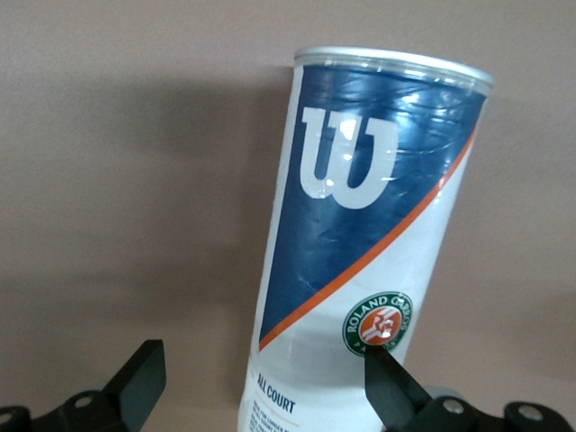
farther target (the slim white-and-blue tennis can near (x=370, y=243), the surface at (x=190, y=328)):
the surface at (x=190, y=328)
larger camera distance the surface at (x=416, y=157) or the surface at (x=175, y=282):
the surface at (x=175, y=282)
camera range to the surface at (x=236, y=279):
20.0 cm
distant one of the surface at (x=31, y=211), the surface at (x=385, y=282):
the surface at (x=31, y=211)
depth to the surface at (x=511, y=260):
19.4 cm
Euclidean distance the surface at (x=511, y=260) to the slim white-and-blue tennis can near (x=370, y=243):
12.2 cm
